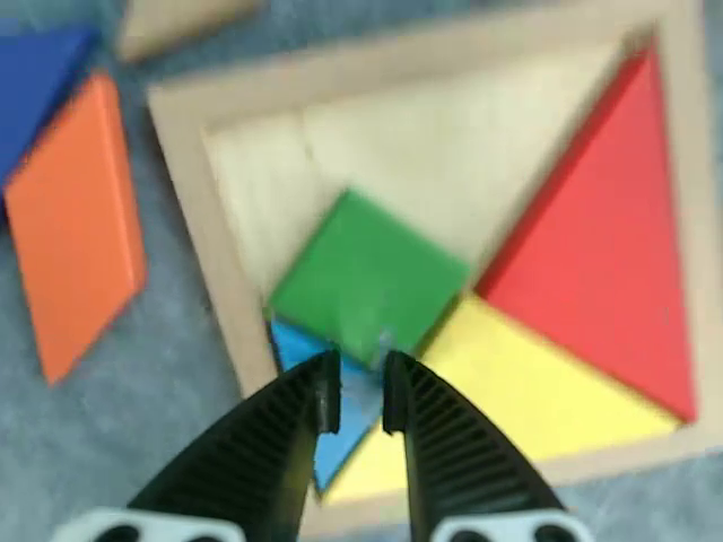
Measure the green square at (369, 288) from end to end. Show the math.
Actual size: about 3.5 cm
Edge pixels: (306, 247), (430, 328)
Size in the image = sqrt((430 - 306)^2 + (328 - 247)^2) = 148 px
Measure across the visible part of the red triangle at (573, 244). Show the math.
Actual size: about 4.1 cm
Edge pixels: (499, 253), (675, 234)
Size in the image = sqrt((675 - 499)^2 + (253 - 234)^2) = 177 px
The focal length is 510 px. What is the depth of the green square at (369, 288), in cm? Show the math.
Distance = focal length * actual size / size in the image = 510 * 3.5 / 148 = 12.1 cm
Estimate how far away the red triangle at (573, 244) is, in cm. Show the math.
Distance = focal length * actual size / size in the image = 510 * 4.1 / 177 = 11.8 cm
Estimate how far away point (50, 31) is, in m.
0.11
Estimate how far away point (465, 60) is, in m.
0.11
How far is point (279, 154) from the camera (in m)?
0.12
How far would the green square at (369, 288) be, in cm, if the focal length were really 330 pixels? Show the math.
Distance = focal length * actual size / size in the image = 330 * 3.5 / 148 = 7.8 cm
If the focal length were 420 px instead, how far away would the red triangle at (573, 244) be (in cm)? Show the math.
Distance = focal length * actual size / size in the image = 420 * 4.1 / 177 = 9.7 cm
